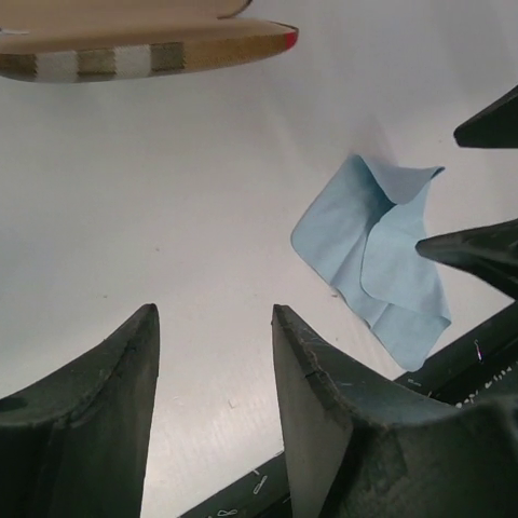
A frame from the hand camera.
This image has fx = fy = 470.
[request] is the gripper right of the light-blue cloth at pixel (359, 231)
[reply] No.
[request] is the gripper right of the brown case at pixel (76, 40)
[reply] Yes.
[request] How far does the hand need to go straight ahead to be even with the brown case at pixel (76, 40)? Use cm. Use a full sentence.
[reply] Counting only the direction the gripper points, the brown case at pixel (76, 40) is ahead of the jaw tips by 12.8 cm.
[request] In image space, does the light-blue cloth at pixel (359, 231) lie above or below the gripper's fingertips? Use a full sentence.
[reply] In the camera image, the light-blue cloth at pixel (359, 231) is above the gripper's fingertips.
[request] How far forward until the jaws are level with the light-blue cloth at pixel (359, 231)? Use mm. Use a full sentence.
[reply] The approach depth from the fingertips to the light-blue cloth at pixel (359, 231) is about 131 mm.
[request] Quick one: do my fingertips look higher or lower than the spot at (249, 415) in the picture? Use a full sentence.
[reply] In the picture, the fingertips appear higher than the spot at (249, 415).
